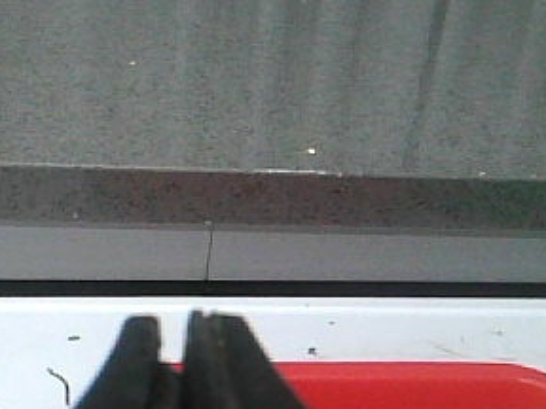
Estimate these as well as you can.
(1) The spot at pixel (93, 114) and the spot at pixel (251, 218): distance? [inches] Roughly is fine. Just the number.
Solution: 5
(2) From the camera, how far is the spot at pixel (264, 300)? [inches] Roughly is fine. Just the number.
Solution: 25
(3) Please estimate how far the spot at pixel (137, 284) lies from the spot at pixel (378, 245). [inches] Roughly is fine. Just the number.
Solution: 6
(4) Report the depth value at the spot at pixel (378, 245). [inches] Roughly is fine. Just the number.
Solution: 25
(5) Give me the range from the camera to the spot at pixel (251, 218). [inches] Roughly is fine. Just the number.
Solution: 24
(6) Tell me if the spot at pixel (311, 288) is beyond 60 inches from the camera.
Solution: No.
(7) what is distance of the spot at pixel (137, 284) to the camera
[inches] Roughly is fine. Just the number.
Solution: 24
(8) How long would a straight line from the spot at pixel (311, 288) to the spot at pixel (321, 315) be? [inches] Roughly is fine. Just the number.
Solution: 1
